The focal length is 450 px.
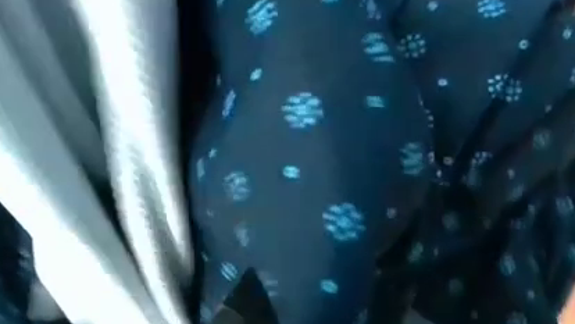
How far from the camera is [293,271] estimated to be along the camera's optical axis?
0.078m

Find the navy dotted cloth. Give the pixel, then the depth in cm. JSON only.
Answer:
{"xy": [325, 287], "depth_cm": 7.6}

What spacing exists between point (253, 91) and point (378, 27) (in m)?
0.027

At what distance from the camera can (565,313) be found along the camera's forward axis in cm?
26.0

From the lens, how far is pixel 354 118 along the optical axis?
0.081 metres

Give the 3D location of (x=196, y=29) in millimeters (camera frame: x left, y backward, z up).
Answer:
(22, -108, 31)

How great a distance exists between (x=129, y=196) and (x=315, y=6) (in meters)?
0.067

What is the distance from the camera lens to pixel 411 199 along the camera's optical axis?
84 millimetres

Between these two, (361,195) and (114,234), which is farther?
(114,234)

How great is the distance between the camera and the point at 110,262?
122 mm

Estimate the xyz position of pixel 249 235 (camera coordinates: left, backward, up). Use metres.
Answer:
(0.007, -0.085, -0.014)

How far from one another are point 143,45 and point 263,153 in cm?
4.1

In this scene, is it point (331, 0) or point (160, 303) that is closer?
point (331, 0)

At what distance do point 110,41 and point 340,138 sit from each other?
5.9cm

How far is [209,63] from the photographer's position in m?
0.107

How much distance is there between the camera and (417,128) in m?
0.085

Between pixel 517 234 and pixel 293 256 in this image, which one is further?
pixel 517 234

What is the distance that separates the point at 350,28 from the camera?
0.086 m
